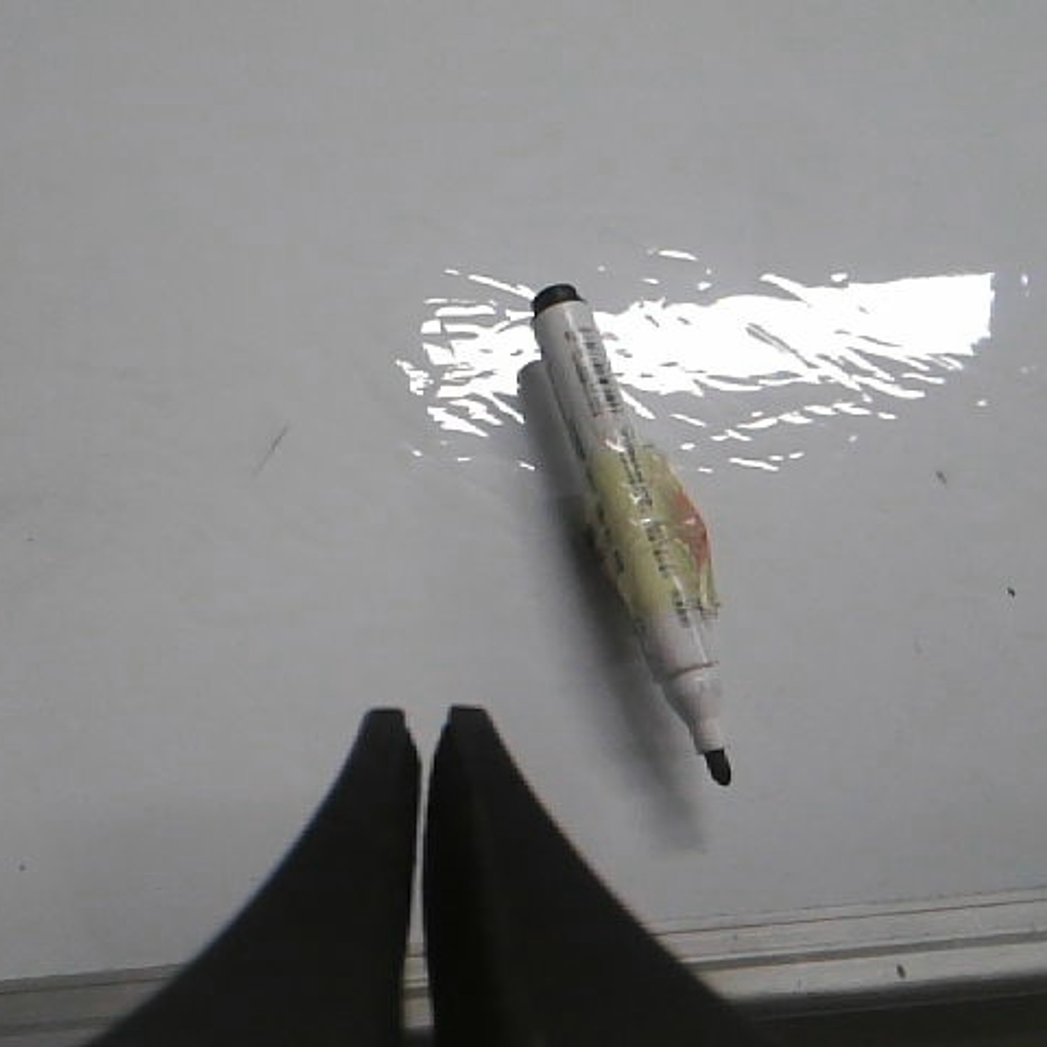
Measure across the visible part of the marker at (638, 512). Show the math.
Physical span: about 11.4 cm
Opposite edges: (539, 294), (721, 693)
Span in pixels = sqrt((721 - 539)^2 + (693 - 294)^2) = 439 px
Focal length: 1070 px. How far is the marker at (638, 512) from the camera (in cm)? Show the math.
Distance = focal length * physical span / span in pixels = 1070 * 11.4 / 439 = 27.8 cm
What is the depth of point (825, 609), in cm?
27.5
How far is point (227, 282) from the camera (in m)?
0.311
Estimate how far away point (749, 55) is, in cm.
34.5
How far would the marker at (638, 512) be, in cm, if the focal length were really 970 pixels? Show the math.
Distance = focal length * physical span / span in pixels = 970 * 11.4 / 439 = 25.2 cm
